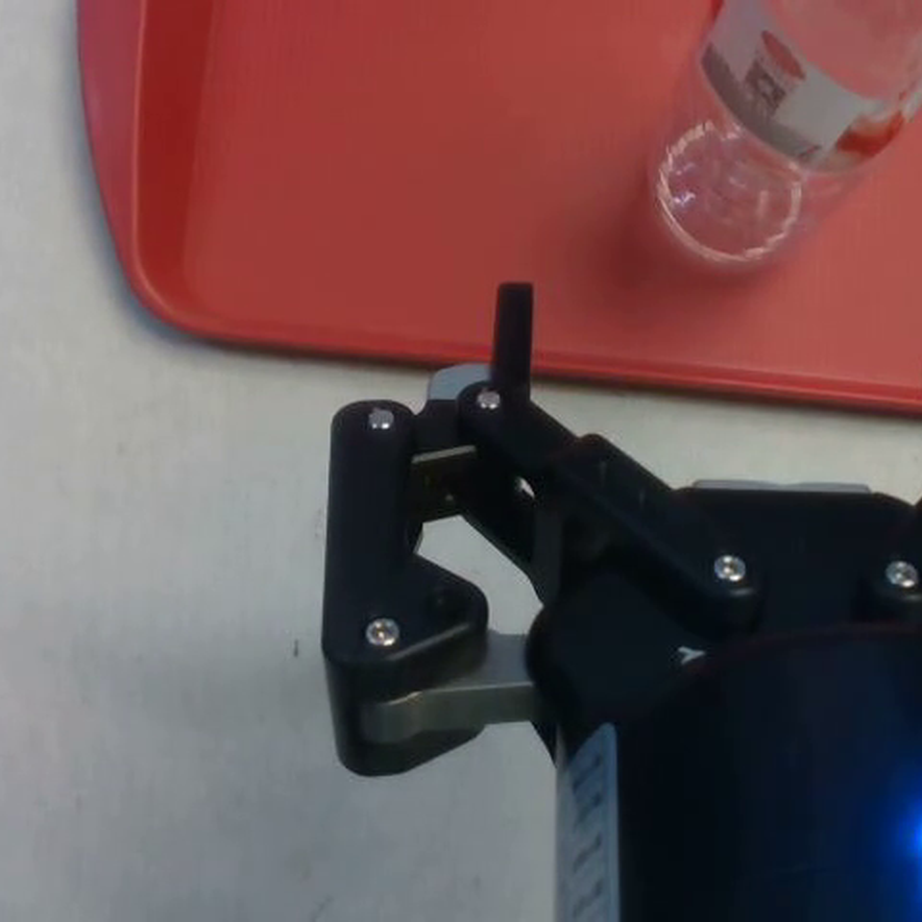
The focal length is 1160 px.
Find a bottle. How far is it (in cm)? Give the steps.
Position in the image: (803, 87)
Opposite edges: (707, 38), (874, 154)
Size in the image = √((874 - 707)² + (154 - 38)²) = 203 px
True size ≈ 5.1 cm
Distance from the camera = focal length · true size / size in the image = 1160 · 5.1 / 203 = 29.1 cm
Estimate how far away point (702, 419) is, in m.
0.402
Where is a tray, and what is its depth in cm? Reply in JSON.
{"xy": [329, 177], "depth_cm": 39.6}
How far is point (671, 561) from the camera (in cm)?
13.8
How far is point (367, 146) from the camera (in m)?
0.399
